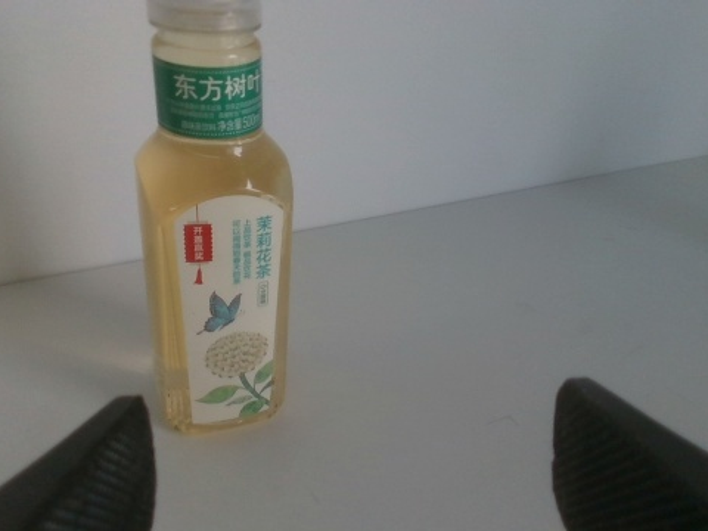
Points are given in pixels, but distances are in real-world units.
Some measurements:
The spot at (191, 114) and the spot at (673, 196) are 0.51m apart.
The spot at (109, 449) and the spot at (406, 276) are 0.37m apart.
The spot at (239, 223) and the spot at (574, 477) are 0.18m apart.
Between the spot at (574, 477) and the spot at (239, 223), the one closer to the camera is the spot at (574, 477).
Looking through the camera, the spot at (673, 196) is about 0.61m away.
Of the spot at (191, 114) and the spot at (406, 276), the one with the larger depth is the spot at (406, 276).
